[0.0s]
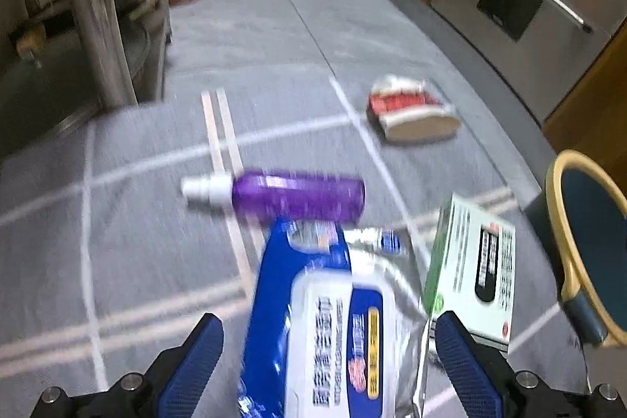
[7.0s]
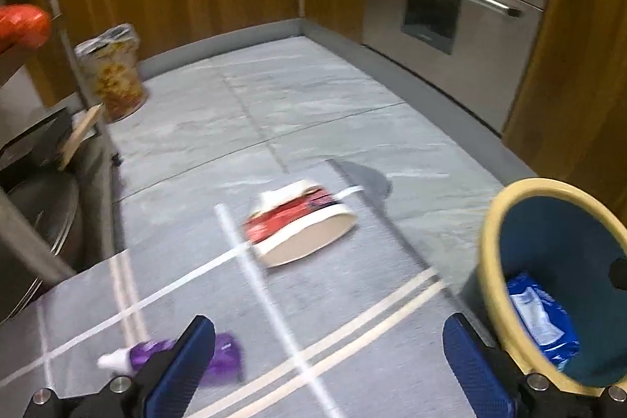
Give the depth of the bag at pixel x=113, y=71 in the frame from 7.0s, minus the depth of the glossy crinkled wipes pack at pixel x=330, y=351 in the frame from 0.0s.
56.7 cm.
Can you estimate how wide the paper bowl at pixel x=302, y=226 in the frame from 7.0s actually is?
About 9.3 cm.
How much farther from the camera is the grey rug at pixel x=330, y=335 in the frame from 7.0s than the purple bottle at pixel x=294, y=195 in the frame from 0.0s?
3.4 cm.
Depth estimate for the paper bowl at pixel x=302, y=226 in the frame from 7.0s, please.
About 26.2 cm.
